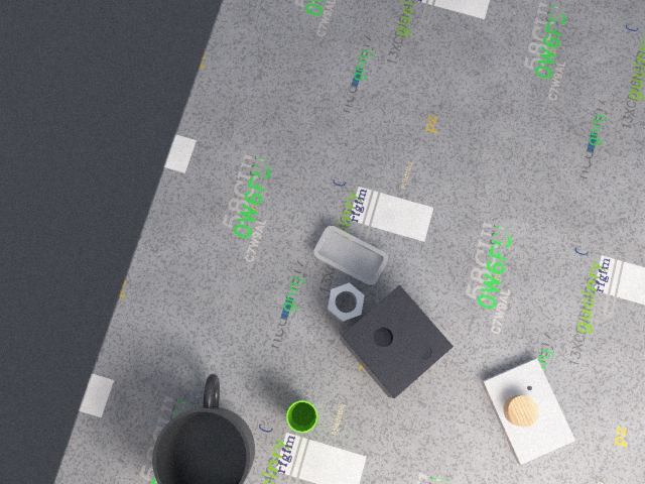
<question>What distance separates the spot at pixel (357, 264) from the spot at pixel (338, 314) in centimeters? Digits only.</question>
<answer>6.5</answer>
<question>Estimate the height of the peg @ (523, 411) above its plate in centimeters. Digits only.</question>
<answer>2.1</answer>
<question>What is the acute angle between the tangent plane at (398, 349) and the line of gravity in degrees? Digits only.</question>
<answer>90</answer>
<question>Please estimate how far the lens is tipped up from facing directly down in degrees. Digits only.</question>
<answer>11</answer>
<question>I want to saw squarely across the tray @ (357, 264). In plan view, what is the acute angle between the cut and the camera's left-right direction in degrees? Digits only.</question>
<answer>64</answer>
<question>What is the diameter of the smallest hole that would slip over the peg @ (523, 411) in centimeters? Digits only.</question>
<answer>3.3</answer>
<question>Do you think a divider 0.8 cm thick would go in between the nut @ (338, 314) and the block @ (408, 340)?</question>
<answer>no</answer>
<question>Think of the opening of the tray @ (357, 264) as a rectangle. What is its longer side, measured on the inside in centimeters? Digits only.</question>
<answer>7.1</answer>
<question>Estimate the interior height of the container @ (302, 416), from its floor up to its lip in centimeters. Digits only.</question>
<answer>5.5</answer>
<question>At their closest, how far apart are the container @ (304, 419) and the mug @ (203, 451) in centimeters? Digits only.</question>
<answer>4.3</answer>
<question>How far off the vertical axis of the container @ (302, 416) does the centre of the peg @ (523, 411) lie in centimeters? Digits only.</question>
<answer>23.9</answer>
